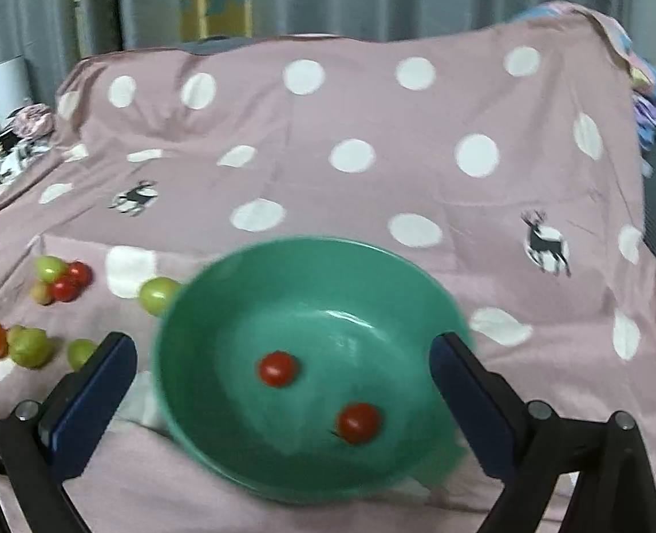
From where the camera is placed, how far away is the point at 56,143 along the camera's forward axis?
57.9 cm

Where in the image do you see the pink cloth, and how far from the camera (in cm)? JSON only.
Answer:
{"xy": [400, 147], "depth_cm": 53.0}

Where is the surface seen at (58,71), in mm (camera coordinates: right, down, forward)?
(-970, -699, 848)

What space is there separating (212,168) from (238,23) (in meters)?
0.657

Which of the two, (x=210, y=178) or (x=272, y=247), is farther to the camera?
(x=210, y=178)

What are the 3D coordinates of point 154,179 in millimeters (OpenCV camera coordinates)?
(-282, -140, 511)

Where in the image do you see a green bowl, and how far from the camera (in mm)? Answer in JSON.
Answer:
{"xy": [228, 308], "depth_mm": 276}

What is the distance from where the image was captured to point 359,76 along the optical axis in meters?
0.547

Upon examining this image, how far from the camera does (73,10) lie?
70.8cm

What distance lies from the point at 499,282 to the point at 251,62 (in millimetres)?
547

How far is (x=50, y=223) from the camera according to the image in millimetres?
401

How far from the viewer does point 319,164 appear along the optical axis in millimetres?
535

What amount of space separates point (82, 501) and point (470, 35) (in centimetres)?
77.9

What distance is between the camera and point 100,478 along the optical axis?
0.520 ft

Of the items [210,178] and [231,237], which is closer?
[231,237]

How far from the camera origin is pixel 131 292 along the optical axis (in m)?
0.330

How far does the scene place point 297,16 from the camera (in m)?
0.823

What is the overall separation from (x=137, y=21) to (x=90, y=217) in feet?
2.648

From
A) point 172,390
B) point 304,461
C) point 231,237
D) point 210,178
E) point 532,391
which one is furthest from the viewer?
point 210,178
